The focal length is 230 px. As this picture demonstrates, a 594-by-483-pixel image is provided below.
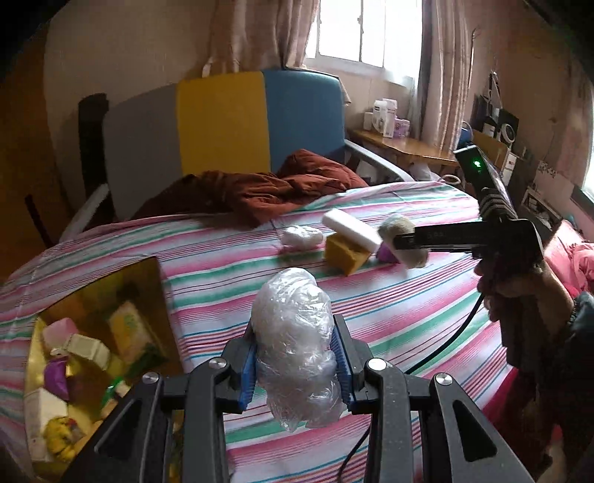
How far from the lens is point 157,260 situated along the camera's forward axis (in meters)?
0.27

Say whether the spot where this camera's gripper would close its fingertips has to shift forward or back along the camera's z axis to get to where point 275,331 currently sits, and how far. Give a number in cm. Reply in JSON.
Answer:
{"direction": "back", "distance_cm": 3.9}

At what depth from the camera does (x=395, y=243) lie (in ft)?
0.87

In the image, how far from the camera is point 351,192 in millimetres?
526

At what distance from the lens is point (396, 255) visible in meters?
0.27

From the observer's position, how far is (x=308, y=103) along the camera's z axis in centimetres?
83.9

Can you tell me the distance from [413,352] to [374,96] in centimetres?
153.1

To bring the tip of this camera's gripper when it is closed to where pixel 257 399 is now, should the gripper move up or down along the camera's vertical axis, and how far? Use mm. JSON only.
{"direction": "down", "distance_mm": 103}

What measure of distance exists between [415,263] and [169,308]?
29.0 centimetres

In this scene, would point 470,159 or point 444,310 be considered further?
point 444,310

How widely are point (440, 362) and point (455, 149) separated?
5.727 feet

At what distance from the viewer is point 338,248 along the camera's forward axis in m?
0.33

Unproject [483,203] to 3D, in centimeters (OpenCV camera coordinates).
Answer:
(16.3, -4.9, 14.4)

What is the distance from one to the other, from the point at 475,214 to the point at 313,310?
709mm

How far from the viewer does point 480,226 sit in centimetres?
14.0

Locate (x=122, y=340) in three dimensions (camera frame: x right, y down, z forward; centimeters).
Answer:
(-21.3, 9.8, 20.9)

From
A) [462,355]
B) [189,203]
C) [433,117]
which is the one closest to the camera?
[462,355]

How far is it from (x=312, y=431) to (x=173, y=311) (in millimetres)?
223

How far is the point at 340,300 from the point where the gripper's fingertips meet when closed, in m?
0.18

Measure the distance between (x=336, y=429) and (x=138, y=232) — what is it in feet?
1.63

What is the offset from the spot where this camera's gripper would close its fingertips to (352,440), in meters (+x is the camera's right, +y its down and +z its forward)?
(0.054, 0.135, 0.030)

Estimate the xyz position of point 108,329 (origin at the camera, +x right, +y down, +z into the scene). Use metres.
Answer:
(-0.270, 0.099, 0.235)

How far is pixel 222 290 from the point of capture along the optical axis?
0.988 ft

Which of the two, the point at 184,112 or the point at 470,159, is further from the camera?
the point at 184,112

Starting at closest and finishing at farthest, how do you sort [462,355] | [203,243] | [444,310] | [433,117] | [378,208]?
[462,355] < [444,310] < [203,243] < [378,208] < [433,117]

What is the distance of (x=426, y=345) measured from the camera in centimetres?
23.9

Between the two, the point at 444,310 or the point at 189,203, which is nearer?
the point at 444,310
